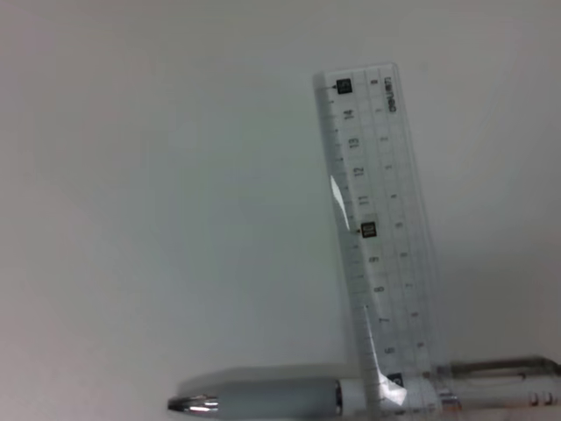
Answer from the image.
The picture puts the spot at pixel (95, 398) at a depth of eighteen centimetres.
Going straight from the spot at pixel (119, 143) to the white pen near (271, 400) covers ten centimetres.
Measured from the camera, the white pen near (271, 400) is seventeen centimetres away.
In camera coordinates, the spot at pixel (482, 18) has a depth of nineteen centimetres.
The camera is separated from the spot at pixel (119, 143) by eighteen centimetres.
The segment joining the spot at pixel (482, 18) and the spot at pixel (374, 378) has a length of thirteen centimetres.
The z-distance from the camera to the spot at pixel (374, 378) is eighteen centimetres.
